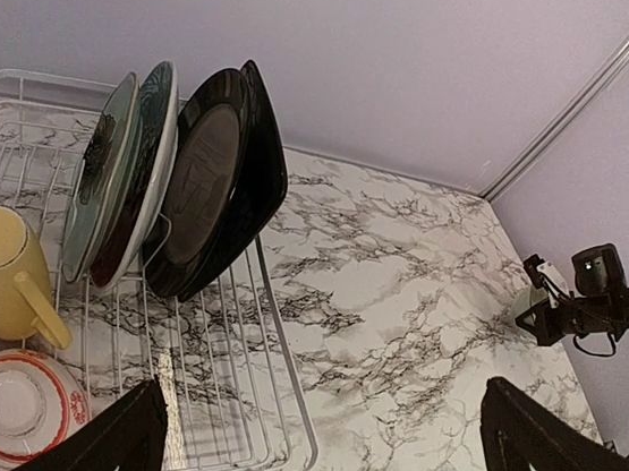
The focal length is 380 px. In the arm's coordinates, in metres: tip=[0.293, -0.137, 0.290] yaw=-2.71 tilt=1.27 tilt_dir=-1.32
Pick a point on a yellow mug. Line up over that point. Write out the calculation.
Yellow mug: at (2, 265)
Going straight down, the gripper lands at: (169, 469)
Offset right in the image ≈ -0.159 m
Offset up in the image ≈ 0.084 m
Image right, in the arm's axes = (cos(yaw), sin(yaw)) = (cos(-2.71), sin(-2.71)) = (-0.908, -0.418)
Image up, in the arm's axes = (-sin(yaw), cos(yaw)) = (0.418, -0.908)
Move = offset right × image right + offset up × image up = -0.159 × (-0.908, -0.418) + 0.084 × (0.418, -0.908) = (0.179, -0.010) m
Goal = tip + move = (0.293, -0.137) + (0.179, -0.010) = (0.472, -0.147) m
Length of the move = √(0.179² + (-0.010)²) = 0.179 m
Lined up before the move (within 0.02 m)? 0.179 ≥ 0.02, so no
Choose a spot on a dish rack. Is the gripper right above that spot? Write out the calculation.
Dish rack: at (217, 352)
Going straight down, the gripper lands at: (169, 469)
Offset right in the image ≈ 0.031 m
Offset up in the image ≈ 0.131 m
Image right, in the arm's axes = (cos(yaw), sin(yaw)) = (cos(-2.71), sin(-2.71)) = (-0.908, -0.418)
Image up, in the arm's axes = (-sin(yaw), cos(yaw)) = (0.418, -0.908)
Move = offset right × image right + offset up × image up = 0.031 × (-0.908, -0.418) + 0.131 × (0.418, -0.908) = (0.027, -0.132) m
Goal = tip + move = (0.293, -0.137) + (0.027, -0.132) = (0.320, -0.269) m
Length of the move = √(0.027² + (-0.132)²) = 0.135 m
Lined up (within 0.02 m)? 0.135 ≥ 0.02, so no
